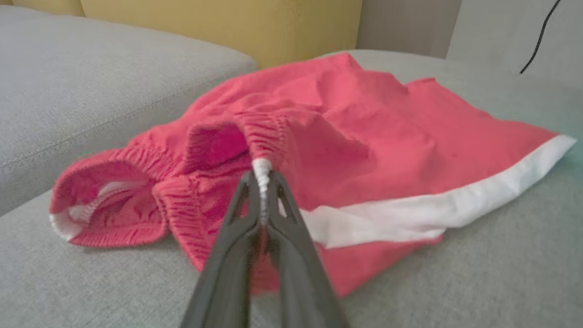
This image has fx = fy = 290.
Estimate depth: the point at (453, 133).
Approx. 0.250 m.
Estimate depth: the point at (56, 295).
Approx. 0.137 m.
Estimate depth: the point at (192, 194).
Approx. 0.143 m.
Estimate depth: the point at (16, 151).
Approx. 0.309 m.
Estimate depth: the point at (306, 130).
Approx. 0.164 m.
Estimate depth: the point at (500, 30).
Approx. 0.861 m.
